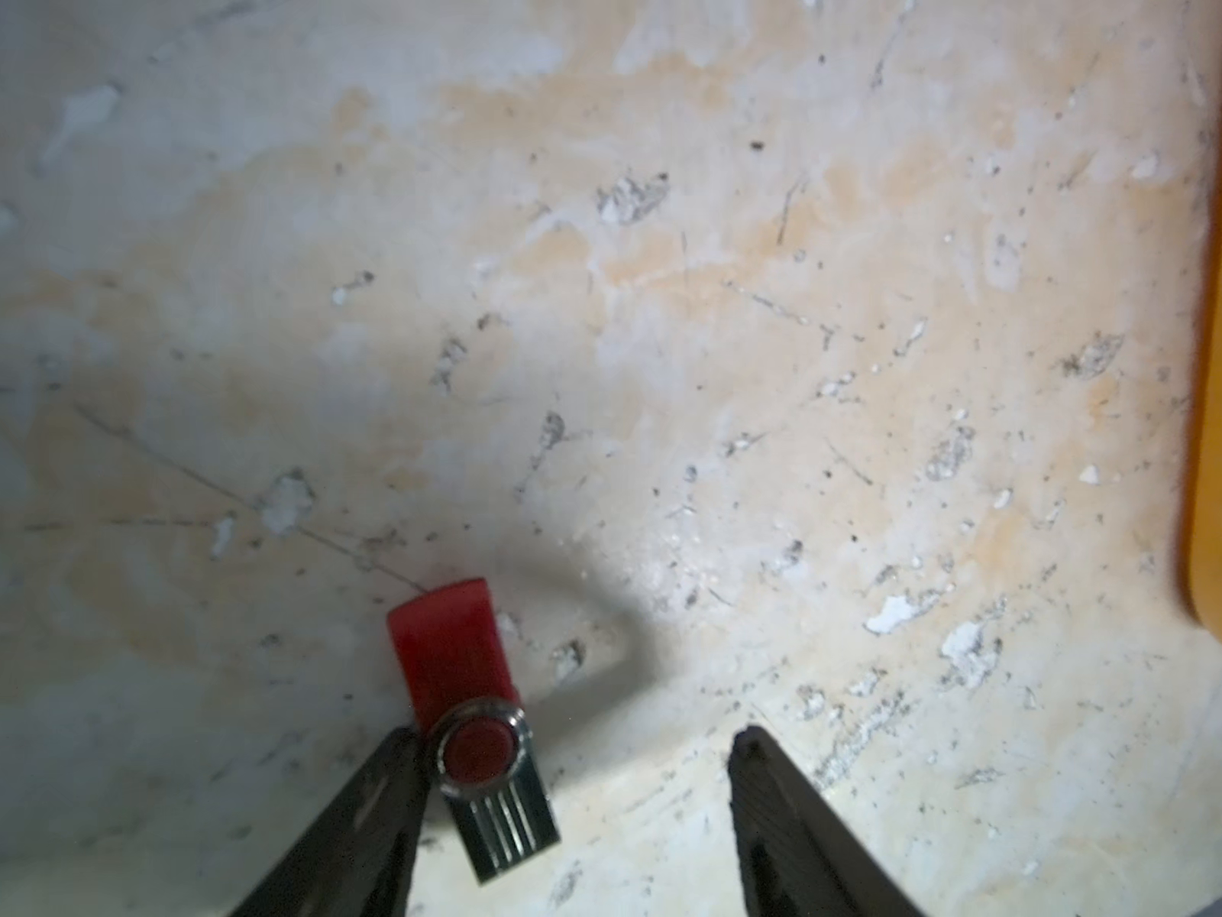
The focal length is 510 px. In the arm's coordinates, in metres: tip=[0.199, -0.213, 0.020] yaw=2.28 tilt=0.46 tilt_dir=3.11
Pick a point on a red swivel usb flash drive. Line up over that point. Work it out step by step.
Red swivel usb flash drive: pixel (464, 698)
Going straight down, the gripper lands at: (575, 715)
Error right in the image ≈ -0.022 m
Error up in the image ≈ 0.012 m
Image right, in the arm's axes = (cos(yaw), sin(yaw)) = (cos(2.28), sin(2.28)) = (-0.651, 0.759)
Image up, in the arm's axes = (-sin(yaw), cos(yaw)) = (-0.759, -0.651)
Move = error right × image right + error up × image up = -0.022 × (-0.651, 0.759) + 0.012 × (-0.759, -0.651) = (0.005, -0.025) m
Goal = tip + move = (0.199, -0.213) + (0.005, -0.025) = (0.204, -0.238) m
Distance to move = √(0.005² + (-0.025)²) = 0.025 m
Lined up before the move (within 0.02 m)? 0.025 ≥ 0.02, so no
